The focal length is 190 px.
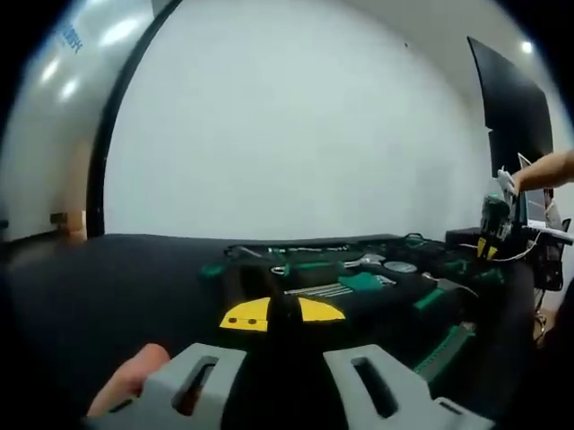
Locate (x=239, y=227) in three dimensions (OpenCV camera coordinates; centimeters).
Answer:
(-17.1, 4.2, 61.3)

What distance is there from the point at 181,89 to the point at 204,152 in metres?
0.288

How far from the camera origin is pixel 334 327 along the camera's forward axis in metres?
0.062

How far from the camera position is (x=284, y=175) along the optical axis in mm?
648

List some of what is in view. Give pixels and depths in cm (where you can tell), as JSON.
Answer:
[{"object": "toolbox", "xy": [351, 274], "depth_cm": 22.9}, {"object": "dark table", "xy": [108, 288]}, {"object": "white wall", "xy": [297, 134], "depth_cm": 65.2}]

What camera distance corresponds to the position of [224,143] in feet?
1.884

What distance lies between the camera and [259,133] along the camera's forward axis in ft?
1.996

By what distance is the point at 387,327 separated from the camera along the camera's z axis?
3.47 inches

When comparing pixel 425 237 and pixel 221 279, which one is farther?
pixel 425 237

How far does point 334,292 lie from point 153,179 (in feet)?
2.050

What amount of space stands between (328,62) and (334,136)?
41.0 cm

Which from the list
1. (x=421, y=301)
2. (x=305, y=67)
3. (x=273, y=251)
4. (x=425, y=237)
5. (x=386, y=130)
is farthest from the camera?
(x=425, y=237)

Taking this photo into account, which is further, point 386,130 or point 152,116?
point 386,130

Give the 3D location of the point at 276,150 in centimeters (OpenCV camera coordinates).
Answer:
(-4.8, -22.3, 63.2)

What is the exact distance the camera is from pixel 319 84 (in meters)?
0.665

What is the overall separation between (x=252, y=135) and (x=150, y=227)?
0.470 meters

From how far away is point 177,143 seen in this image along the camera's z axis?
0.519 metres

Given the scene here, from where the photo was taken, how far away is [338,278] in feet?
0.723
